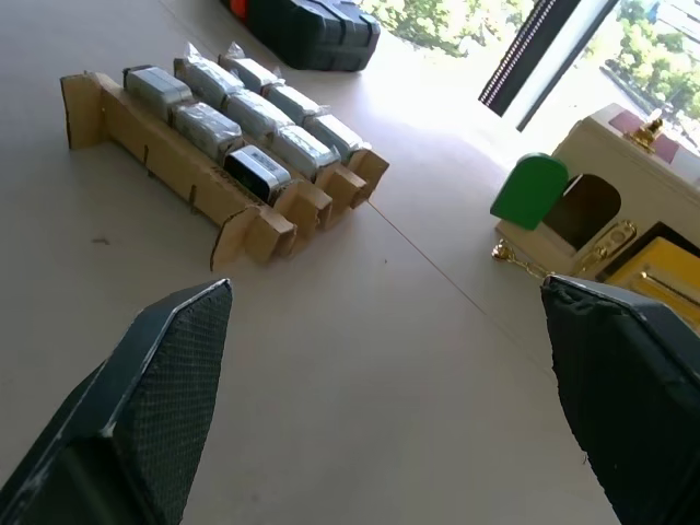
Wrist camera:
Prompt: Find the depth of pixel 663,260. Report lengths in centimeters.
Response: Maybe 35 cm.

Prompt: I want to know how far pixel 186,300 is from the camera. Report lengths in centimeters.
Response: Looks like 8 cm.

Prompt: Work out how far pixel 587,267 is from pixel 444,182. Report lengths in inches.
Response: Best guess: 6 in.

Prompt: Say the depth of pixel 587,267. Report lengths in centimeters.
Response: Its depth is about 39 cm.

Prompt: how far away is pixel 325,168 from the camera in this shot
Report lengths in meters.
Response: Close to 0.31 m.

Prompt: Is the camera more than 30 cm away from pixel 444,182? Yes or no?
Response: yes

